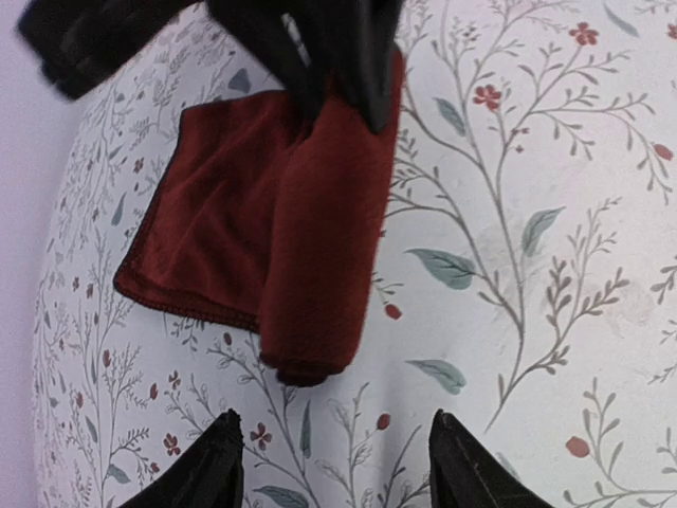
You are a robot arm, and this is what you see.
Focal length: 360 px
Determine the vertical component, in the gripper camera image, of the maroon towel near (257, 238)'s offset from the gripper's pointing line. 1.1 cm up
Do we move right or left to line up with the maroon towel near (257, 238)? left
Forward gap along the tool axis between gripper tips and the maroon towel near (257, 238)? about 10.9 cm
